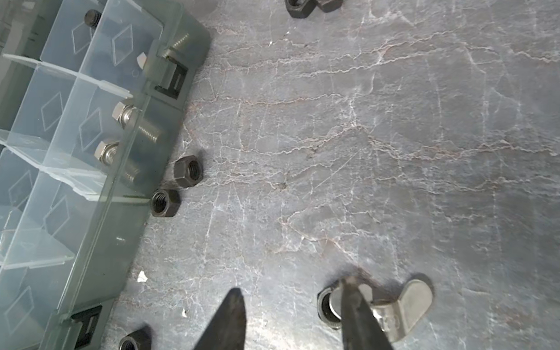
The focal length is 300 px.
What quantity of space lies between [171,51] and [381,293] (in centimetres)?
21.2

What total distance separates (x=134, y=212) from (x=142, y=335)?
0.086m

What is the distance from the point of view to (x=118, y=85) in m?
0.265

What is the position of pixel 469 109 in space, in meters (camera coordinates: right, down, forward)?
(0.112, -0.037, 0.172)

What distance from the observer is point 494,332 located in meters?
0.161

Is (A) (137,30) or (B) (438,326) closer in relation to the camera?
(B) (438,326)

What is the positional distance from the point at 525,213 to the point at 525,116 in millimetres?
49

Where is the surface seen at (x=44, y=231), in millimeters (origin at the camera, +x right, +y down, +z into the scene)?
(-191, 41, 261)

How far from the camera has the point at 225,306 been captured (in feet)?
0.297

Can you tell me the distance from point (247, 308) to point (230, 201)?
0.070 meters

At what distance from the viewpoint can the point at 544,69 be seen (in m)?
0.158

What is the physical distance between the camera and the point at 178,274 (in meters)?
0.249

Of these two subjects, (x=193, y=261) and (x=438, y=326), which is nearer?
(x=438, y=326)

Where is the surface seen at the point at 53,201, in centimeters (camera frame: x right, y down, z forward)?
(-18.3, 1.8, 25.8)

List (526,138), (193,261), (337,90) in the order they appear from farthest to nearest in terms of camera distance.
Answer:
(193,261), (337,90), (526,138)

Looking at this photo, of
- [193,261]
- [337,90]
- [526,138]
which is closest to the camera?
[526,138]

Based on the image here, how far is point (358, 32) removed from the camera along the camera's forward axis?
204 mm

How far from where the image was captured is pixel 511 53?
0.165 m

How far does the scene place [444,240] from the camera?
173 mm

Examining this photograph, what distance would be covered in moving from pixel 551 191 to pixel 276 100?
0.171 metres

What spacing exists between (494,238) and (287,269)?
122mm

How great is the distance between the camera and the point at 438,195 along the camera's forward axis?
17.6 cm

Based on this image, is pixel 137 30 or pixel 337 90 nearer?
pixel 337 90
